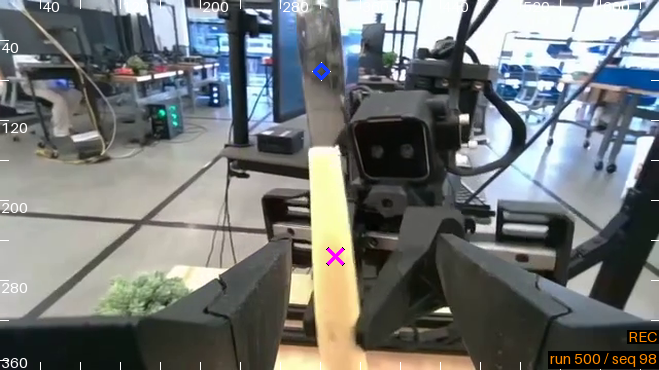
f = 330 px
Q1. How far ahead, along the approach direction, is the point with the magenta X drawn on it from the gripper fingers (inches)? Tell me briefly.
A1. About 0.4 in, forward only.

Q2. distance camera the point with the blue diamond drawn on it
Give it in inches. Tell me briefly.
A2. I'd estimate 5.5 in.

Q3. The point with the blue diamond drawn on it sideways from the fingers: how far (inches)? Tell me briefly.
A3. Maybe 0.6 in to the left.

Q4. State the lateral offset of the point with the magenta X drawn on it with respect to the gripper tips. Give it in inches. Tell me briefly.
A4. Roughly 0.4 in to the left.

